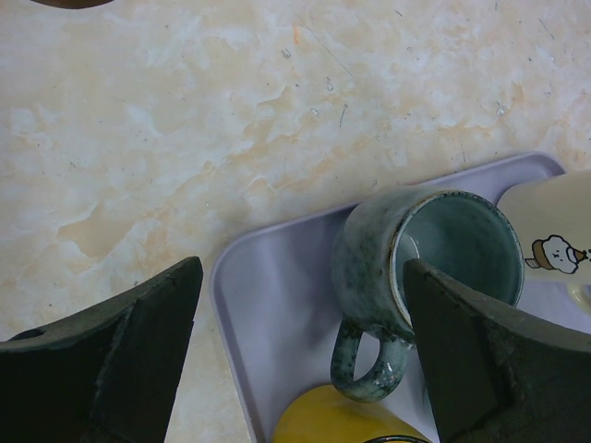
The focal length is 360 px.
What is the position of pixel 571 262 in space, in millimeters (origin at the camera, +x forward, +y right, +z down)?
(225, 171, 25)

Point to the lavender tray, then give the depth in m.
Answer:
[276,305], 0.240 m

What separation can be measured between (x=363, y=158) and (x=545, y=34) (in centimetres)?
22.5

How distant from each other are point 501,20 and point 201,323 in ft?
1.161

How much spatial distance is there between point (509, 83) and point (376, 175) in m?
0.158

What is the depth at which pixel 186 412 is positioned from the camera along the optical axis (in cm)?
22.3

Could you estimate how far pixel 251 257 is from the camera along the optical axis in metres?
0.239

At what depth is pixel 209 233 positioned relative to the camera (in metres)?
0.236

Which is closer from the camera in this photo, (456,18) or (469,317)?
(469,317)

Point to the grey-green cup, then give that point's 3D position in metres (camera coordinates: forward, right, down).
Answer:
(369,268), at (0.179, 0.034, 0.023)

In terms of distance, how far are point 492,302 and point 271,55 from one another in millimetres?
227

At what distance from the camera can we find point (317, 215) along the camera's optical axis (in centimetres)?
24.7

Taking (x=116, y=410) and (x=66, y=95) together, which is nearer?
(x=116, y=410)

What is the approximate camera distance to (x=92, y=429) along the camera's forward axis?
7.6cm

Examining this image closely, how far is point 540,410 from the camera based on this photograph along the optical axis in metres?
0.065

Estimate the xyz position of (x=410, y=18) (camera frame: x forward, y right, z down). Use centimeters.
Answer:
(29.2, 9.0, -16.6)

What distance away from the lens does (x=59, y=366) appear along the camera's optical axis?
6.4cm

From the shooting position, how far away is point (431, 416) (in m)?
0.261

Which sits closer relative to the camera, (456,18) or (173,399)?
(173,399)
